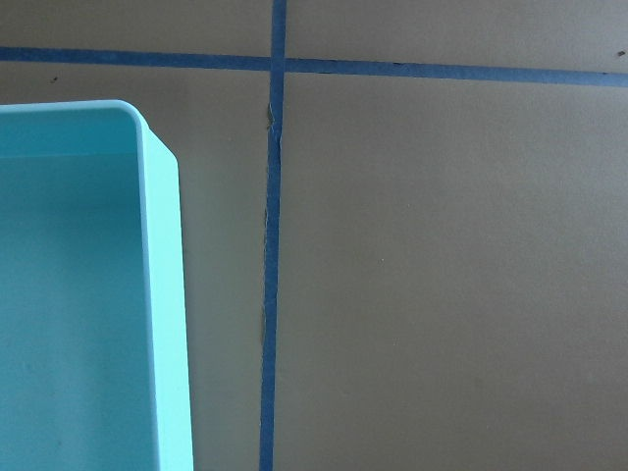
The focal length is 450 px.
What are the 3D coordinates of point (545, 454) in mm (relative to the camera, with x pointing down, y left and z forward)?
(178, -186, 363)

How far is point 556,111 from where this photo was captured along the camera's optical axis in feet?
1.154

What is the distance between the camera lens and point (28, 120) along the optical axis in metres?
0.244

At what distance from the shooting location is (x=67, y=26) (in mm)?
331

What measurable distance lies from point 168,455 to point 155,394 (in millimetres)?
44

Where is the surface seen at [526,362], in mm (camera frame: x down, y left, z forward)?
(102, -168, 359)

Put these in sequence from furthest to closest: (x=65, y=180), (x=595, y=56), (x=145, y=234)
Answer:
(x=595, y=56), (x=65, y=180), (x=145, y=234)

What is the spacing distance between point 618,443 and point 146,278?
388 millimetres

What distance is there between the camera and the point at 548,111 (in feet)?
1.153

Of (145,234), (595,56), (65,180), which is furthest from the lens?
(595,56)

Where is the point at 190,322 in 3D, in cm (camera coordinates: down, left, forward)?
(6.7, 9.3, 34.3)

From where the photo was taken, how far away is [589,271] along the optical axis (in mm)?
358

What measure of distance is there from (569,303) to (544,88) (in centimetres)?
17.0

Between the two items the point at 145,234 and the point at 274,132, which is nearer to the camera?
the point at 145,234

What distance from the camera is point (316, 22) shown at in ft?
1.116

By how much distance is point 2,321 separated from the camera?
12.98 inches

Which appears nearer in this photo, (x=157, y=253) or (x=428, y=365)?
(x=157, y=253)

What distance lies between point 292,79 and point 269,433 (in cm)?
27.1

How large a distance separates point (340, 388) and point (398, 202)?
151 mm

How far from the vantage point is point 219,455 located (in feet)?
1.145

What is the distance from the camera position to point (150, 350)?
0.236m

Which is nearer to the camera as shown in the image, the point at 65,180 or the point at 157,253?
the point at 157,253

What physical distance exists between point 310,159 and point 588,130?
21.9 cm
